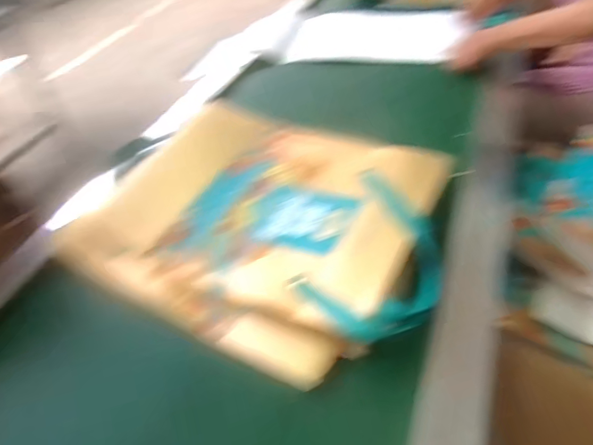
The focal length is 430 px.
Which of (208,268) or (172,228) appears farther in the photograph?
(172,228)

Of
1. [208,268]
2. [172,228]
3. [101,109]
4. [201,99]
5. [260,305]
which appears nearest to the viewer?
[260,305]

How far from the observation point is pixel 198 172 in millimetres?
709

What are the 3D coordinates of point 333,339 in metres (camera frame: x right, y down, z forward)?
(0.042, 0.131, 0.476)

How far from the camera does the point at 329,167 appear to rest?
649 mm

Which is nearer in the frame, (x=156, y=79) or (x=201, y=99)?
(x=201, y=99)

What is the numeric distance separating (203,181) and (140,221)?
0.12 m

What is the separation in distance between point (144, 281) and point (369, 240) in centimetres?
31.0

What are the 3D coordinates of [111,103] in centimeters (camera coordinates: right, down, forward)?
(-100.4, -64.5, 236.7)

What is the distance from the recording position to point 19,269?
2.074 feet

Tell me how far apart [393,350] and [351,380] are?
7.1cm

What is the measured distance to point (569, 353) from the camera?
52.8cm

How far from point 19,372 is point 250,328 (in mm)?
284

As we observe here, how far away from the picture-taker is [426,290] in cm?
48.5

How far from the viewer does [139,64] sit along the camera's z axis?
239.8cm

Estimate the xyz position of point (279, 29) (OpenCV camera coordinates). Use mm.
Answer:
(-48, -547, 1217)

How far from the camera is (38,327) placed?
56.4 cm

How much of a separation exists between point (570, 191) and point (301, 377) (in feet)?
1.47

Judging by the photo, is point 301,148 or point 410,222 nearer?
point 410,222

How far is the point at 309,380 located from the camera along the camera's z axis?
0.45 m

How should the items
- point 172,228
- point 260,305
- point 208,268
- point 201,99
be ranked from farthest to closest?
point 201,99 → point 172,228 → point 208,268 → point 260,305

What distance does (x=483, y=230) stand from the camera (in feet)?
1.85

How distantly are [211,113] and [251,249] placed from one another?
0.27 meters
